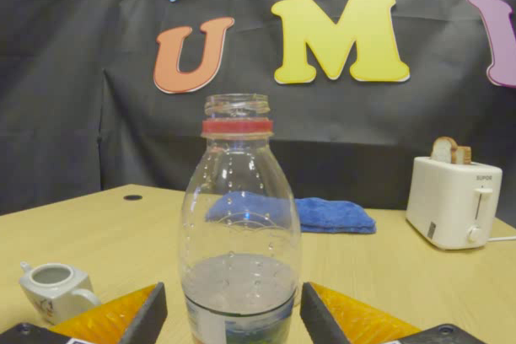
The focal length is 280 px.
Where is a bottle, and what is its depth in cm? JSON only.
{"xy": [238, 258], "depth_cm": 11.6}
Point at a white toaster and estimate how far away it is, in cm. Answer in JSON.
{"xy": [455, 189], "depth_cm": 33.6}
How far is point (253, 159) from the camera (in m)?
0.12
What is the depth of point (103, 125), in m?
1.00
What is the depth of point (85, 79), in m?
0.94
